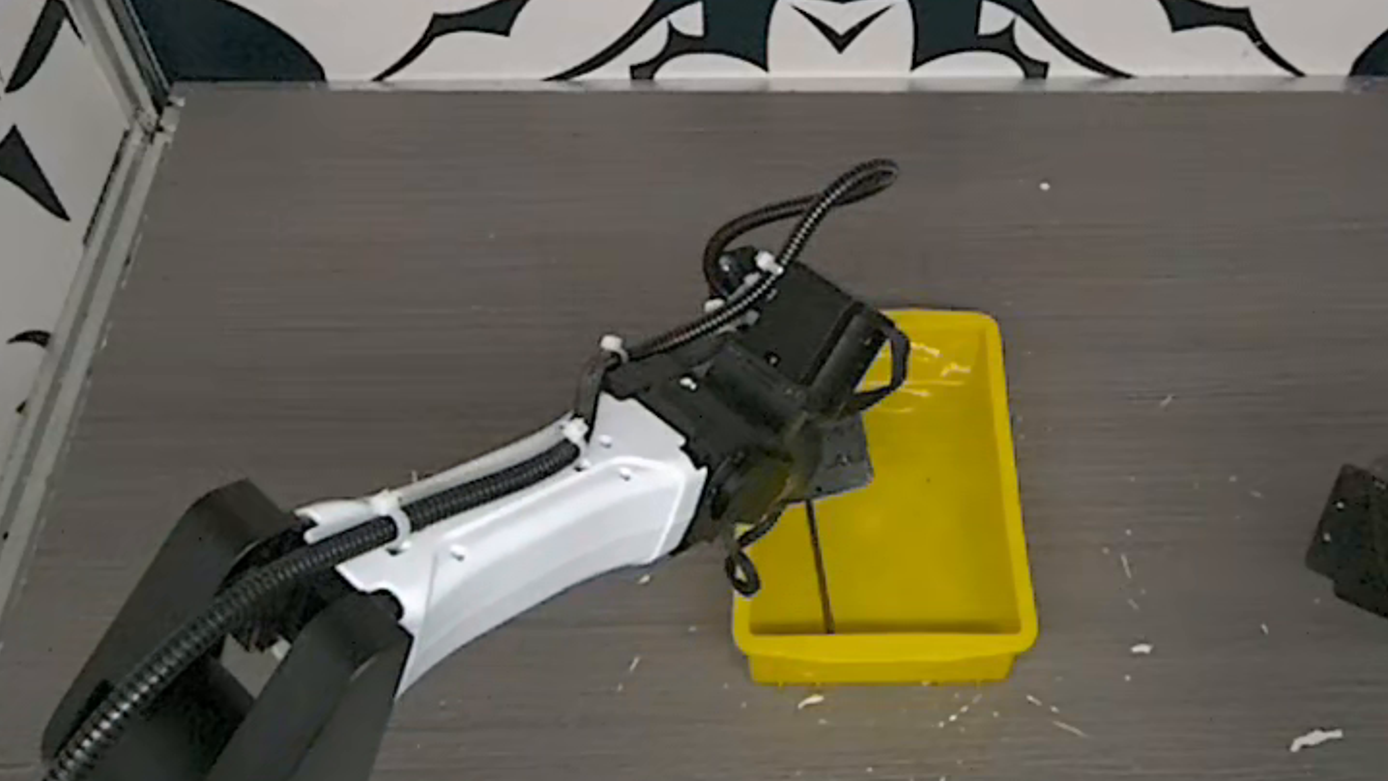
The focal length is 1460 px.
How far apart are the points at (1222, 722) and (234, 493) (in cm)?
63.8
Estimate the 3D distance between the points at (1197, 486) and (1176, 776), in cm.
20.4
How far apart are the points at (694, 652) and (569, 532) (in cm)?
38.4
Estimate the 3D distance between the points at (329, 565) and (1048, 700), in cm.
55.0
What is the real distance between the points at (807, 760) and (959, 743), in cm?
9.4
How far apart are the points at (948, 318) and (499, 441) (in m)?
0.468
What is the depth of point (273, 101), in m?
1.253
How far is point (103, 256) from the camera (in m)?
1.198
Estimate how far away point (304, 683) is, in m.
0.461
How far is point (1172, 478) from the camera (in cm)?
100.5
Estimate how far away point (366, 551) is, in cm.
49.9
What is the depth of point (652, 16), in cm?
122.9
